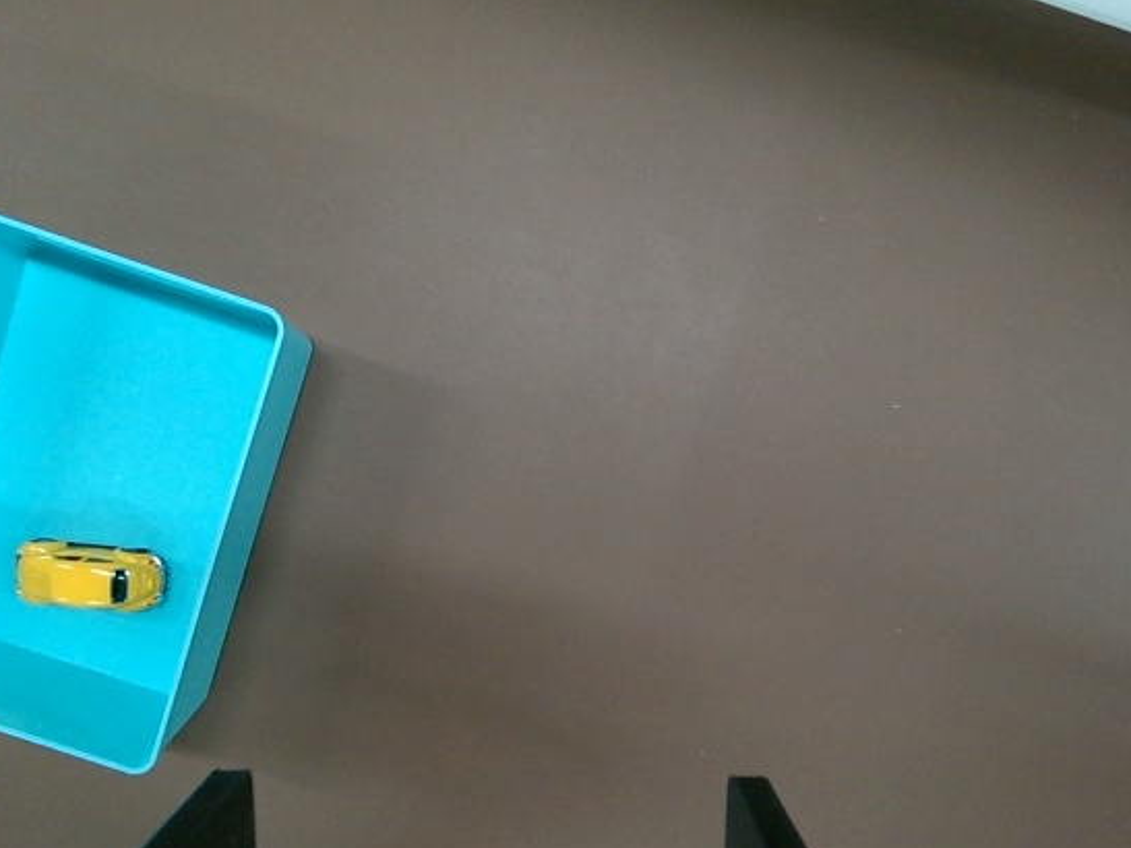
**Question:** width check, the car vs 6 centimeters: is it wider
Reply YES or NO.
**Answer:** NO.

**Question:** Guess the length of the car. Measure in centimetres. A rough figure will do.
**Answer:** Around 10 centimeters.

